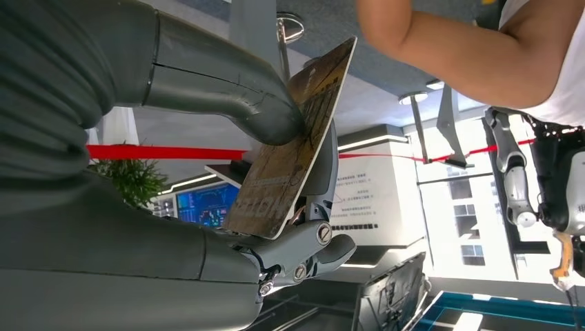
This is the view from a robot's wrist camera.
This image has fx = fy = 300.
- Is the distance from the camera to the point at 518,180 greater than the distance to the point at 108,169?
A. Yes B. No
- B.
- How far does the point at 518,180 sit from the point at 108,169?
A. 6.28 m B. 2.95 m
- B.
